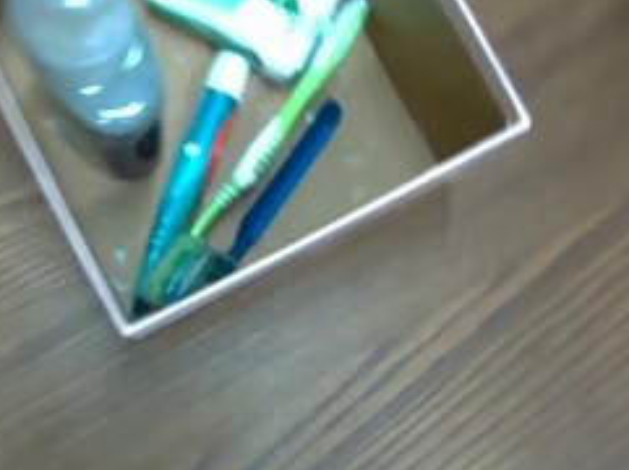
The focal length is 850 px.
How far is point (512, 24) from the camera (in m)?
0.456
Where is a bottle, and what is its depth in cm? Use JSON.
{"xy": [76, 30], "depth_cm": 30.8}
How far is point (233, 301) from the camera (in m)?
0.434
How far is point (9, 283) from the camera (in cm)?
43.2
